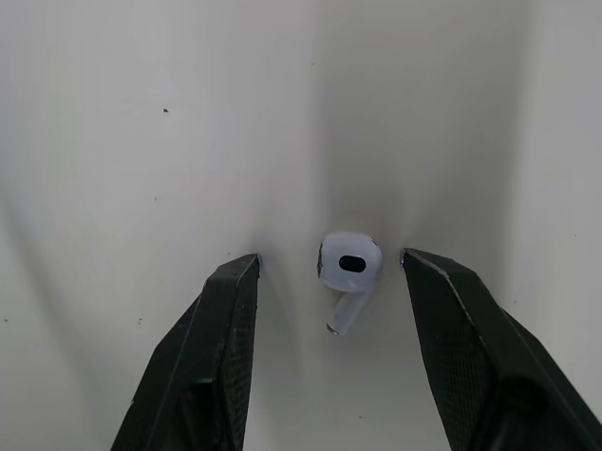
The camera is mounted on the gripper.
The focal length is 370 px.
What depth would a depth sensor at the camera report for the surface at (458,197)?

Its depth is about 9.5 cm.

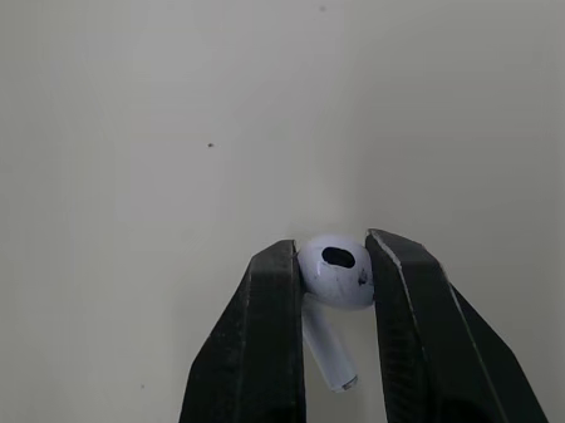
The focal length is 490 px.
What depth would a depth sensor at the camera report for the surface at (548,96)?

Its depth is about 11.0 cm.

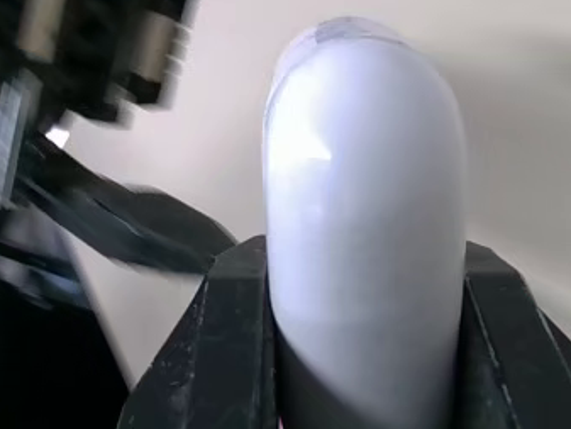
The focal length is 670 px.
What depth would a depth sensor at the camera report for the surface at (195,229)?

Its depth is about 14.4 cm.

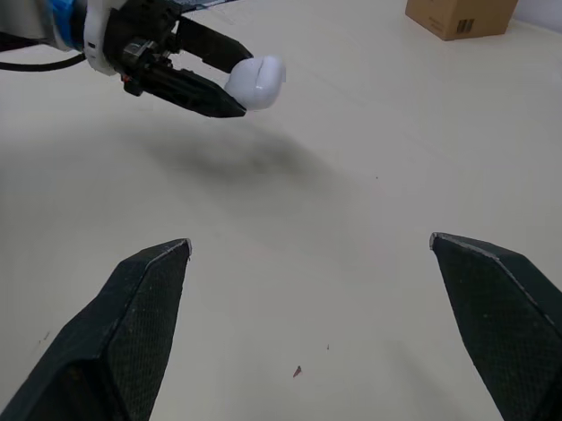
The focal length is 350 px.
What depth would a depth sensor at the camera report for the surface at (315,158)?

Its depth is about 32.7 cm.

